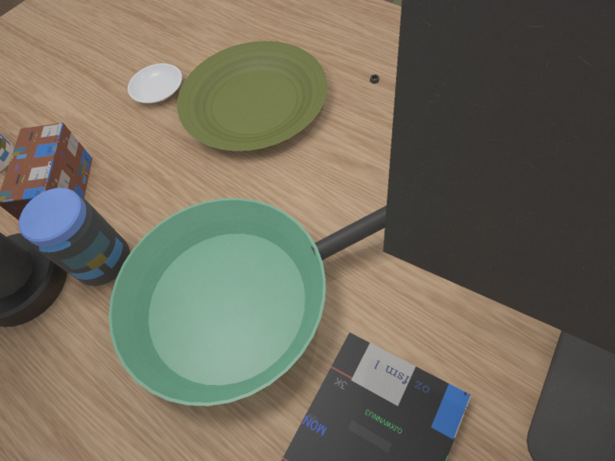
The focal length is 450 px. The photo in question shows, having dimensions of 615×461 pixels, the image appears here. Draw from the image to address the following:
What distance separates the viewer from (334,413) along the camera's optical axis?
1.458 ft

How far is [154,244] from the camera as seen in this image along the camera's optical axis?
0.543m

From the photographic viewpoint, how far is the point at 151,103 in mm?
716

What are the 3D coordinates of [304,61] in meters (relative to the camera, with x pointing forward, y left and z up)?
(0.697, 0.005, 0.263)

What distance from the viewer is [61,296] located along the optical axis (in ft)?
1.833

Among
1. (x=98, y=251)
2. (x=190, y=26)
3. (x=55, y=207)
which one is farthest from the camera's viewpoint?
(x=190, y=26)

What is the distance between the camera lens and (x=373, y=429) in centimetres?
43.4

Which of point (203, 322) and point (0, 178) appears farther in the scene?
point (0, 178)

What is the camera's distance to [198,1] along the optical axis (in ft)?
2.752

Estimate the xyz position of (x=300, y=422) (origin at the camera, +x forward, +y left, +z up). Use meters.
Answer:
(0.456, 0.007, -0.195)

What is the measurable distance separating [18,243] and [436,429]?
533 millimetres

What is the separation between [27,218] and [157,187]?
183mm

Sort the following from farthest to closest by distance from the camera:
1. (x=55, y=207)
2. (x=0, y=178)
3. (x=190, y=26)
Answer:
1. (x=190, y=26)
2. (x=0, y=178)
3. (x=55, y=207)

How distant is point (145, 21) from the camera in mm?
827

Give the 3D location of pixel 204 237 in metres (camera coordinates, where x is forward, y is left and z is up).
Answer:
(0.571, 0.131, -0.009)

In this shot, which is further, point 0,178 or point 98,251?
point 0,178

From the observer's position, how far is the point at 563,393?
434 mm

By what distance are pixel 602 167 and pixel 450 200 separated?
0.307 ft

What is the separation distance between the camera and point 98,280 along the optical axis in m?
0.544

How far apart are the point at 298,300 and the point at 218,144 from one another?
25.7 centimetres

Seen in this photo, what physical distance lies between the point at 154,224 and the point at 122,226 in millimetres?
45

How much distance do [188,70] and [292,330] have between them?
48.4 centimetres

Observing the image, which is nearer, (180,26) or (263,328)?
(263,328)
